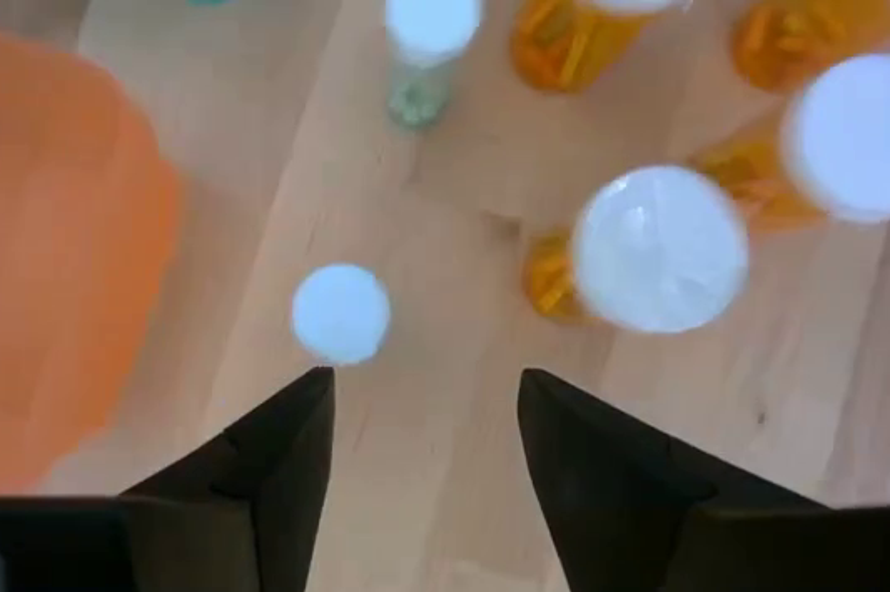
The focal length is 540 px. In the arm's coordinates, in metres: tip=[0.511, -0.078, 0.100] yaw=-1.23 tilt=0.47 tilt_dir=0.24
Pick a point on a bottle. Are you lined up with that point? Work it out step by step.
Bottle: pixel (809, 167)
Spot straight below the gripper: (391, 386)
Error right in the picture ~ 0.113 m
Error up in the picture ~ 0.061 m
Picture right, in the arm's axes = (cos(yaw), sin(yaw)) = (cos(-1.23), sin(-1.23)) = (0.334, -0.942)
Picture up, in the arm's axes = (-sin(yaw), cos(yaw)) = (0.942, 0.334)
Move = error right * picture right + error up * picture up = 0.113 * (0.334, -0.942) + 0.061 * (0.942, 0.334) = (0.095, -0.086) m
Goal = tip + move = (0.511, -0.078) + (0.095, -0.086) = (0.606, -0.164) m
Distance to move = sqrt(0.095**2 + (-0.086)**2) = 0.128 m
Lined up (within 0.02 m)? 0.128 >= 0.02, so no
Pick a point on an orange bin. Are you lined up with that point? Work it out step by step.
Orange bin: pixel (10, 185)
Spot straight below the gripper: (391, 386)
Error right in the picture ~ -0.147 m
Error up in the picture ~ 0.077 m
Picture right, in the arm's axes = (cos(yaw), sin(yaw)) = (cos(-1.23), sin(-1.23)) = (0.334, -0.942)
Picture up, in the arm's axes = (-sin(yaw), cos(yaw)) = (0.942, 0.334)
Move = error right * picture right + error up * picture up = -0.147 * (0.334, -0.942) + 0.077 * (0.942, 0.334) = (0.023, 0.164) m
Goal = tip + move = (0.511, -0.078) + (0.023, 0.164) = (0.534, 0.086) m
Distance to move = sqrt(0.023**2 + 0.164**2) = 0.166 m
Lined up (within 0.02 m)? 0.166 >= 0.02, so no
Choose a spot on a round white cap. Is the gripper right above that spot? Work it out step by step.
Round white cap: pixel (341, 307)
Spot straight below the gripper: (391, 386)
Error right in the picture ~ -0.018 m
Error up in the picture ~ 0.022 m
Picture right, in the arm's axes = (cos(yaw), sin(yaw)) = (cos(-1.23), sin(-1.23)) = (0.334, -0.942)
Picture up, in the arm's axes = (-sin(yaw), cos(yaw)) = (0.942, 0.334)
Move = error right * picture right + error up * picture up = -0.018 * (0.334, -0.942) + 0.022 * (0.942, 0.334) = (0.015, 0.024) m
Goal = tip + move = (0.511, -0.078) + (0.015, 0.024) = (0.526, -0.054) m
Distance to move = sqrt(0.015**2 + 0.024**2) = 0.028 m
Lined up (within 0.02 m)? 0.028 >= 0.02, so no
